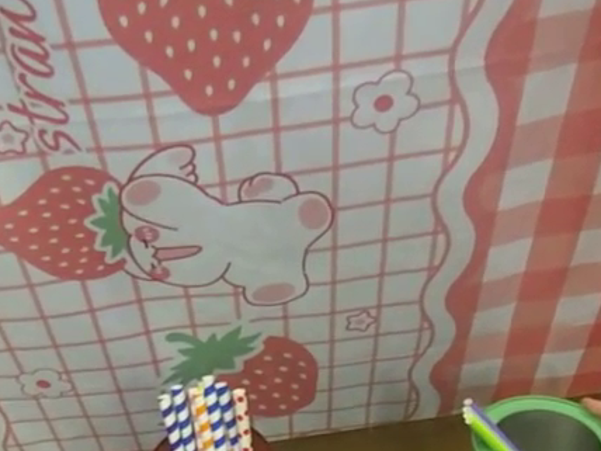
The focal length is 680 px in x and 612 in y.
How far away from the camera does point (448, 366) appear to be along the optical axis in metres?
0.669

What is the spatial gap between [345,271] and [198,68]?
0.718 ft

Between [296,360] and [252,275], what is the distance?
127mm

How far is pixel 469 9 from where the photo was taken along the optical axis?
45.4 centimetres

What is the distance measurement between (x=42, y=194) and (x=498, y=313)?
0.411m

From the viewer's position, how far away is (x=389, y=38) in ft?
1.489

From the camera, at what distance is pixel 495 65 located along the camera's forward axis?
48.2cm

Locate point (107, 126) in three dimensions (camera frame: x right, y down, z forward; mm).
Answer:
(-127, -72, 446)

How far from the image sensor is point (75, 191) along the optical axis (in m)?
0.480

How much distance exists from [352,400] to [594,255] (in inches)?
10.20

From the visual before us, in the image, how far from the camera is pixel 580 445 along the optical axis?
52.7 cm

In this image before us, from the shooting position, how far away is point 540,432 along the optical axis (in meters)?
0.539

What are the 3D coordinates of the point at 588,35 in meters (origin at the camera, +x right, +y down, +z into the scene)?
(0.183, -0.133, 0.494)

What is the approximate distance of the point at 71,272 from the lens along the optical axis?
0.515 metres

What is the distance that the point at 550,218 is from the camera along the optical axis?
22.93 inches

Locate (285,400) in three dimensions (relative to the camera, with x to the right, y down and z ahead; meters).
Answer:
(-0.014, 0.190, 0.655)
